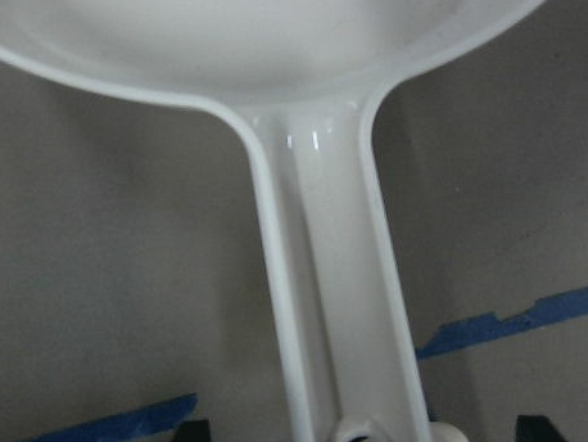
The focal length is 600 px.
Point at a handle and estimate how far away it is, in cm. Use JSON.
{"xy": [345, 348], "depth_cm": 13.6}
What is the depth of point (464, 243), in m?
0.214
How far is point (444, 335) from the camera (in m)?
0.214
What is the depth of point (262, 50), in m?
0.204
